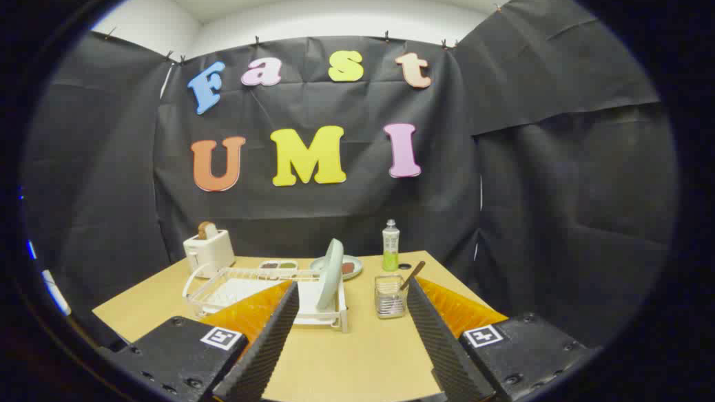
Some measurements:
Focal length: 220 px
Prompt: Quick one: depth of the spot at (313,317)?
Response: roughly 39.3 cm

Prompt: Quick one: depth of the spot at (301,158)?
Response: roughly 97.4 cm

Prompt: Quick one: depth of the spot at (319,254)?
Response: roughly 100.8 cm

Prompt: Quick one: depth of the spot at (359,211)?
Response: roughly 100.9 cm

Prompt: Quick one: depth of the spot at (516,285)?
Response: roughly 71.1 cm

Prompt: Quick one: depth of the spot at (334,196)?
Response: roughly 99.7 cm

